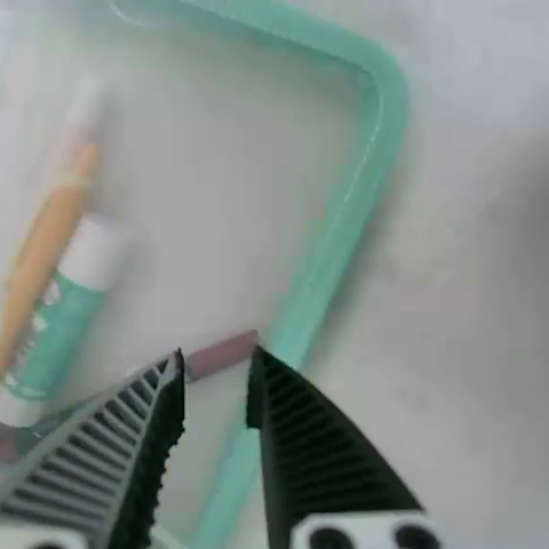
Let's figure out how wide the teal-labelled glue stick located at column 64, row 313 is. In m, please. 0.022
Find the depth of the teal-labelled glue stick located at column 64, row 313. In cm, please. 19.7
